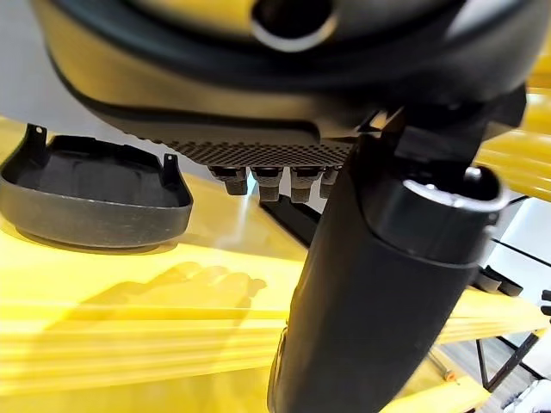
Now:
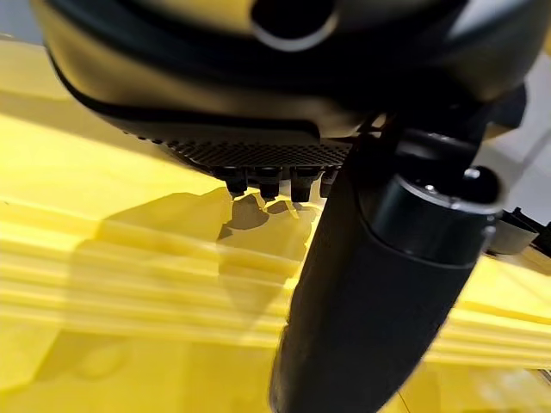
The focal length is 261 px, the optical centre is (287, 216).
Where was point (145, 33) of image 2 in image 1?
on the gripper
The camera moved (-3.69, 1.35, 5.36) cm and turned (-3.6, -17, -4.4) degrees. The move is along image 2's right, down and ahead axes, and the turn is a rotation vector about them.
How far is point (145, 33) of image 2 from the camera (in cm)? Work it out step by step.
Same point in image 1: it moves with the camera, so can't triangulate
Depth by eye ~ 4.4 cm
